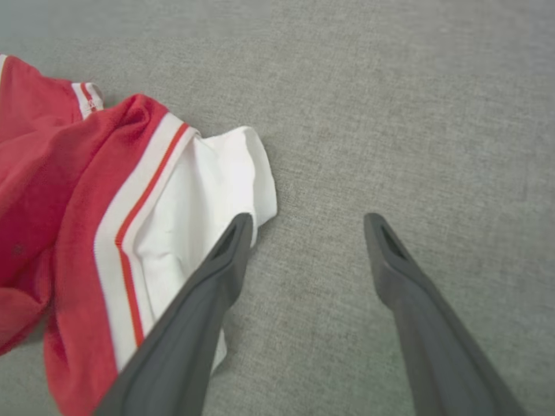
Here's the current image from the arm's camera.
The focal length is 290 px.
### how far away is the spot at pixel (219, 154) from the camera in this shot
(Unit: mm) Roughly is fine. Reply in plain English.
Close to 155 millimeters.

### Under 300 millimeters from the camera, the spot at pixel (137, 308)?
yes

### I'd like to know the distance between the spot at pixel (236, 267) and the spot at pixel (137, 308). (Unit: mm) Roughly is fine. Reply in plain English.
It comes to 67 millimeters.

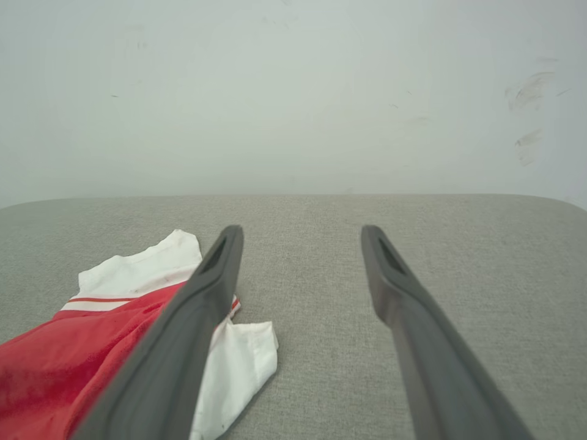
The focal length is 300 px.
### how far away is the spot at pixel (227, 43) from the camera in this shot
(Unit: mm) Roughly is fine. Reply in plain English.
Close to 561 millimeters.

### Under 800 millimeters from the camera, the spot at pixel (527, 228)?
yes

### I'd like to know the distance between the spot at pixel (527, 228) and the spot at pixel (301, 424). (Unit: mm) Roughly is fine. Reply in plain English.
It comes to 351 millimeters.

